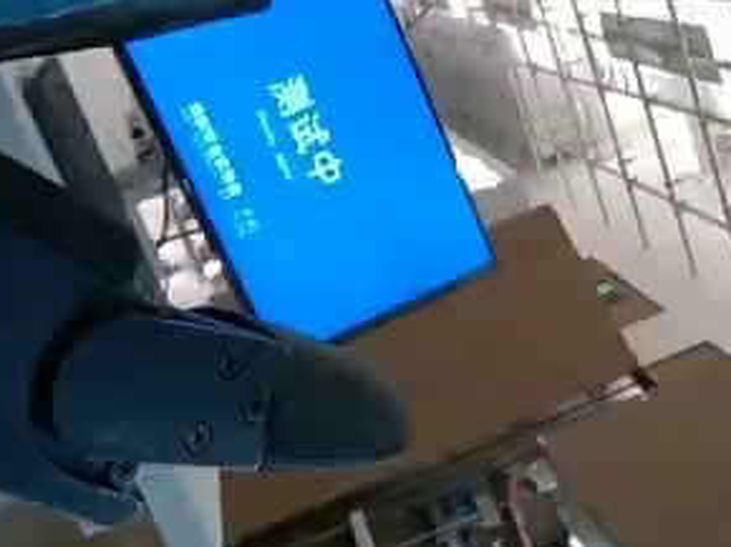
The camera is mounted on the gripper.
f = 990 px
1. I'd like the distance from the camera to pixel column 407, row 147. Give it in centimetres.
125.5 centimetres
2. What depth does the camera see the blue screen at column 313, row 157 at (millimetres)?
1239 millimetres
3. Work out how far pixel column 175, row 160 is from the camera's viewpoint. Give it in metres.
1.215 metres
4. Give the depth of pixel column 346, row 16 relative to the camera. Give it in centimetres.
119.4 centimetres
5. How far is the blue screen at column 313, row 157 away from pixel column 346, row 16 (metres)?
0.181 metres
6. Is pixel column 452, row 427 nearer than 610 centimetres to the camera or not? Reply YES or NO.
YES
